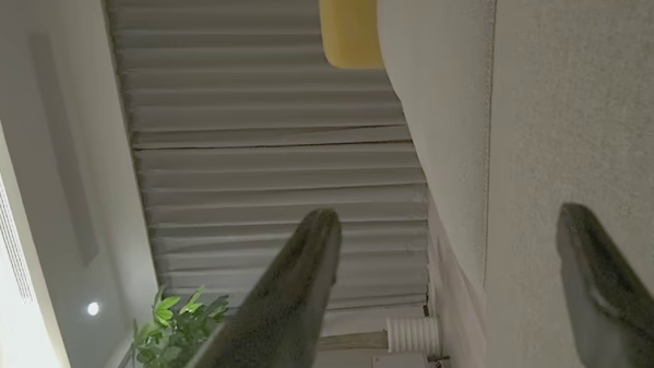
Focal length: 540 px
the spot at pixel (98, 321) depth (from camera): 403.1 cm
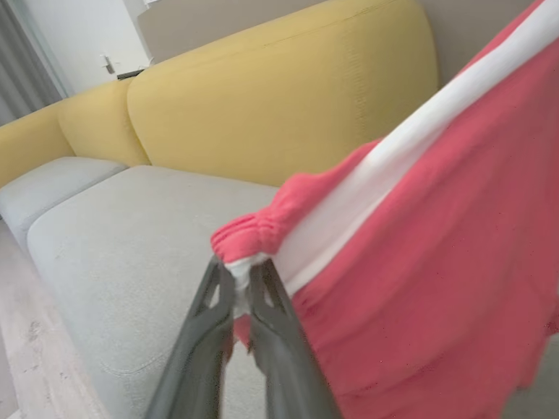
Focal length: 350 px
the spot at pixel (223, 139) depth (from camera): 102.7 cm
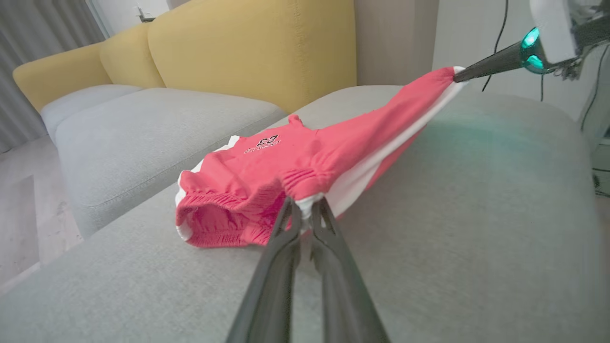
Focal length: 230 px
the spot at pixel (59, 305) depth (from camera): 19.7 cm
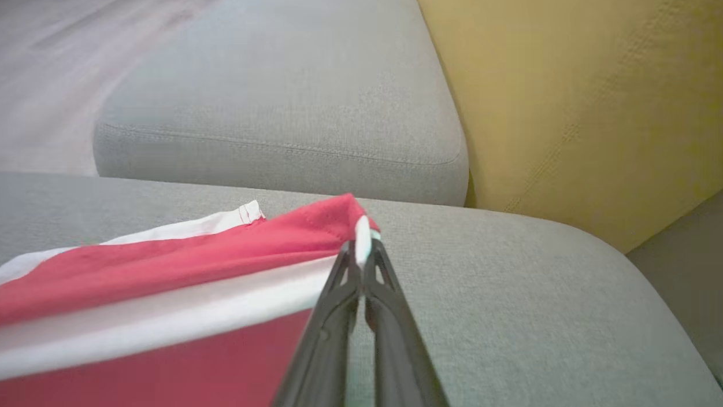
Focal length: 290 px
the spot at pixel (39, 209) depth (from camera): 22.0 cm
